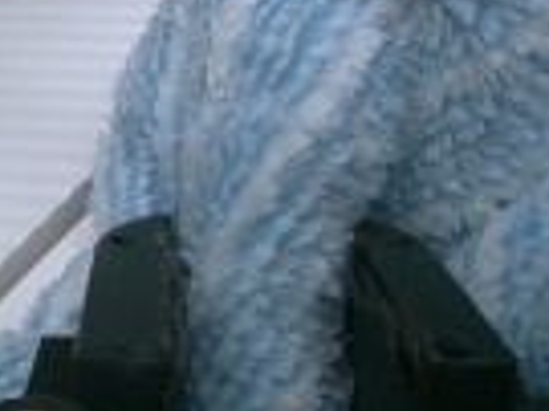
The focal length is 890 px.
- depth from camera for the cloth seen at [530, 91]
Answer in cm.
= 9.2
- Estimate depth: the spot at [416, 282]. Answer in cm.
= 7.6
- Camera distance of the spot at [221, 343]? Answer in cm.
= 7.9
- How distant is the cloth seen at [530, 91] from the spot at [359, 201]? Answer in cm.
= 2.2
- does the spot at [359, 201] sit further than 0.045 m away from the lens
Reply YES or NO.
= YES
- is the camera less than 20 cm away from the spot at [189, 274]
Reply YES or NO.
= YES
